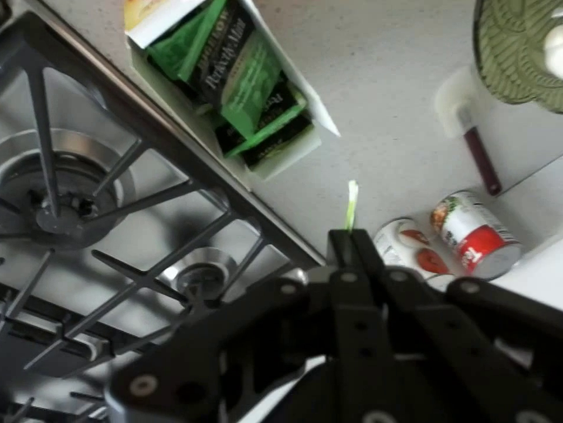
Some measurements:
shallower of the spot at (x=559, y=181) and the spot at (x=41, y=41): the spot at (x=41, y=41)
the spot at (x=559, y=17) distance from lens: 330 mm
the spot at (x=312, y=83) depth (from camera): 441 mm
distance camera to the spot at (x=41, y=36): 312 mm
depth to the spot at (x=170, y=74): 282 mm
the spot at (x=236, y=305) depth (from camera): 112 mm
